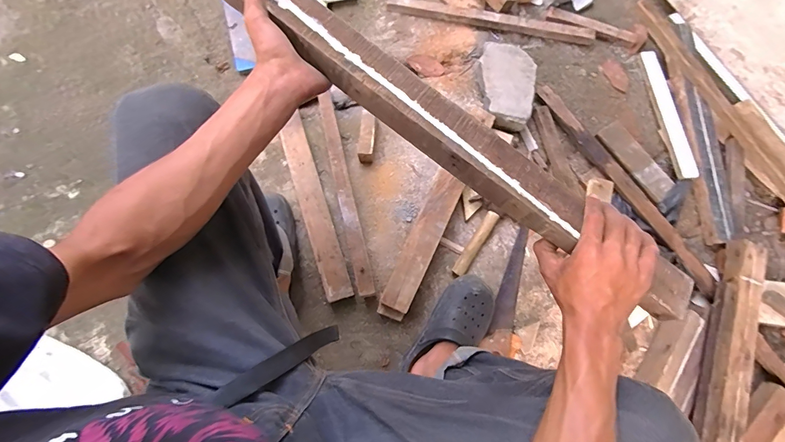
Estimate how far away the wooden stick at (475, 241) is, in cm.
86.7
